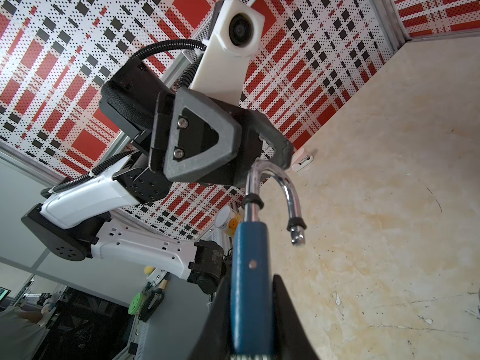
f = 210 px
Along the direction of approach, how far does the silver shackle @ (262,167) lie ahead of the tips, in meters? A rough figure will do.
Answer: Estimated 0.03 m.
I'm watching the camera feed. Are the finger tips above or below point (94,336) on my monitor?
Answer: The finger tips appear above point (94,336) in the image.
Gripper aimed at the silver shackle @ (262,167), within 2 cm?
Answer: no
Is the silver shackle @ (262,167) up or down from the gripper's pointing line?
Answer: Move up.
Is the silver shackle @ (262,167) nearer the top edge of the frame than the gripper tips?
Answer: Yes.
